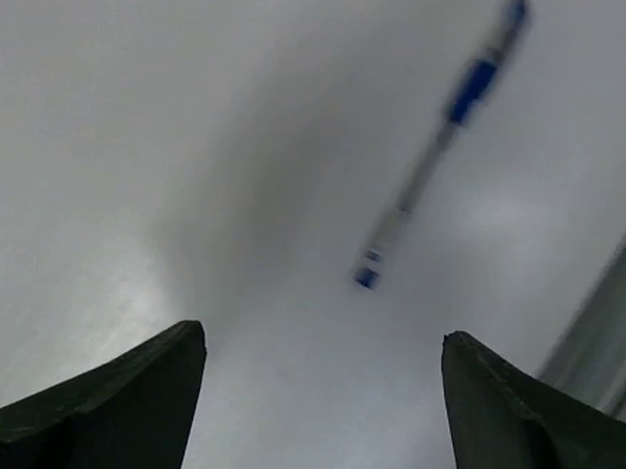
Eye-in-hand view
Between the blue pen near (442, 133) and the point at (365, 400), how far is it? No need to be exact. 5 in.
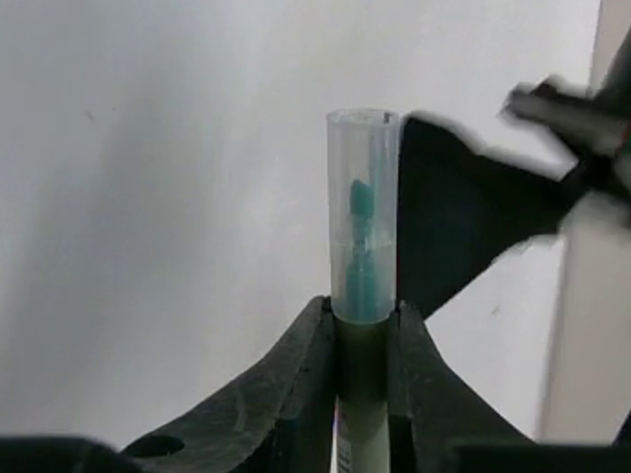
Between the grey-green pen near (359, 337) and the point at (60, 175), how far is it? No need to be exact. 9 in.
